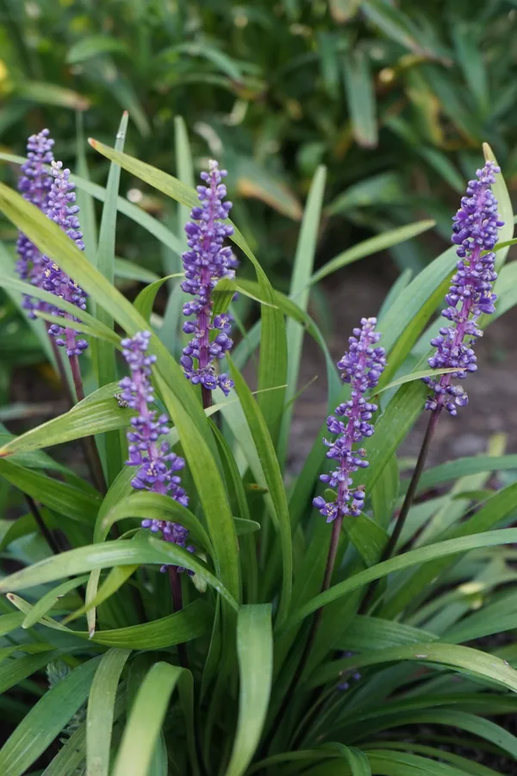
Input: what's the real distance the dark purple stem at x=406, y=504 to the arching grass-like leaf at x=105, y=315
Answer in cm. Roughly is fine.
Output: 16
